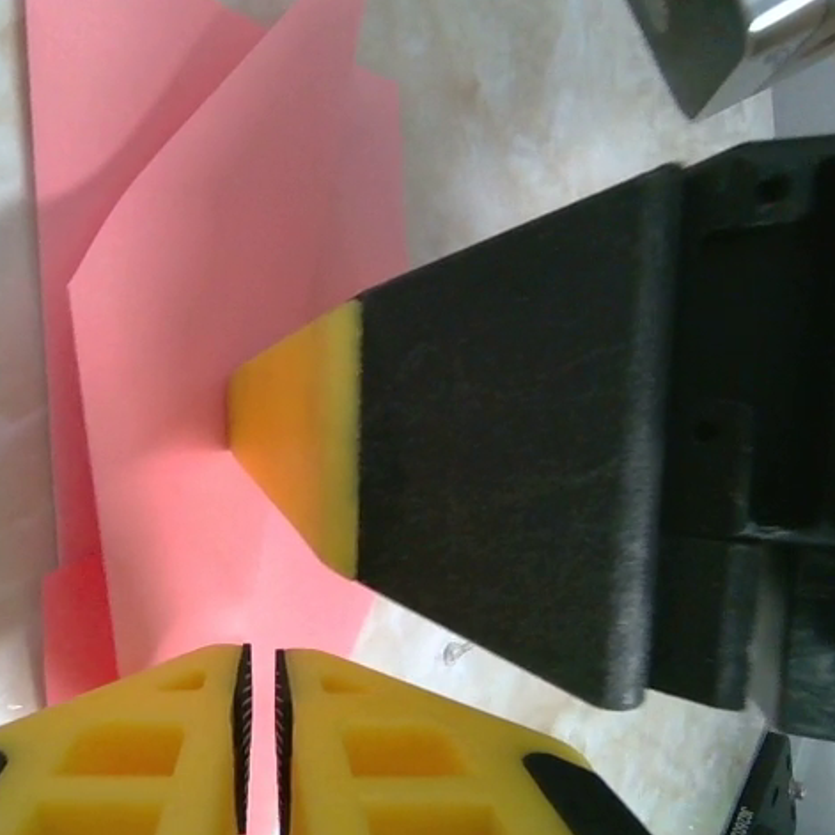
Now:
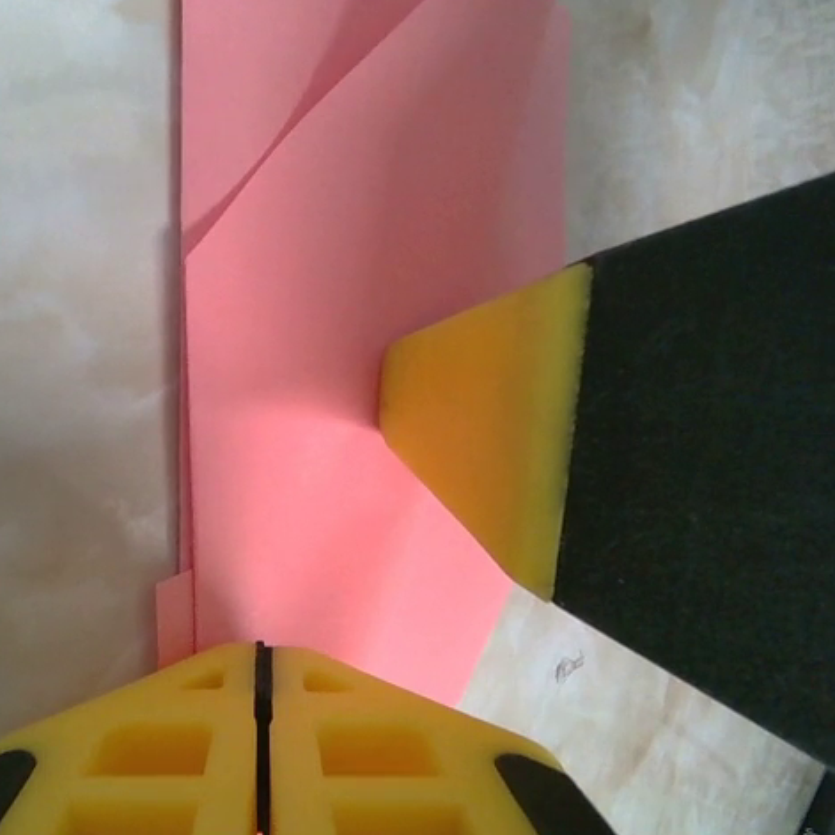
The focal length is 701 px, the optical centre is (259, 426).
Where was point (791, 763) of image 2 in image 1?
[717, 744]
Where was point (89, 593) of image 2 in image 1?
out of view
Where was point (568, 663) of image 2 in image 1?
[455, 647]
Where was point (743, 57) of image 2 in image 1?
[577, 107]
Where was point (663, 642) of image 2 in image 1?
moved
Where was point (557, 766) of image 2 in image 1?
on the gripper
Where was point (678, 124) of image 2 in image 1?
[517, 167]
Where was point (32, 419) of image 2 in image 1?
out of view
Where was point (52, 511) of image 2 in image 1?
out of view
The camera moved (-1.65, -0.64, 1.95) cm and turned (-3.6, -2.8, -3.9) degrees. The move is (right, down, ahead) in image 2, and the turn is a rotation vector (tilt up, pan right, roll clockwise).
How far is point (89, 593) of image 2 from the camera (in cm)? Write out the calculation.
In image 1: out of view, so can't triangulate
Estimated depth ~ 8.4 cm
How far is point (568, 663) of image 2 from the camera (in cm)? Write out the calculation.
In image 1: (455, 647)
Lens distortion: small
Without the rotation = (455, 647) rotated by (3.6, 2.8, 3.9) degrees = (474, 616)
Disparity in x = 474 - 568 = -94 px
Pixels from centre = 474 - 259 = 215 px
Depth = (focal length * move right - pixels from centre * move ahead) / disparity = (701 * (-1.65) - 215 * 1.95) / (-94) = (-1156.65 - 419.25) / (-94) = -1575.9 / (-94) = 16.8 cm
